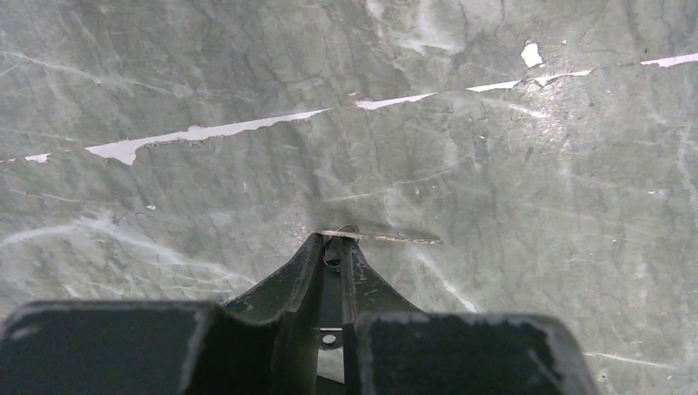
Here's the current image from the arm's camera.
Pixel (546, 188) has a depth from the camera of 140 mm.
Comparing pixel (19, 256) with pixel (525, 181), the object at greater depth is pixel (19, 256).
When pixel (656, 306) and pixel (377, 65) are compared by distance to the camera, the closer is pixel (377, 65).
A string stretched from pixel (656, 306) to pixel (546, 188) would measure 80 mm.
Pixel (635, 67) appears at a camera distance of 121 mm.
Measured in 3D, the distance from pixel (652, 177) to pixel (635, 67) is 43 mm.
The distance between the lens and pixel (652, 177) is 135 mm.
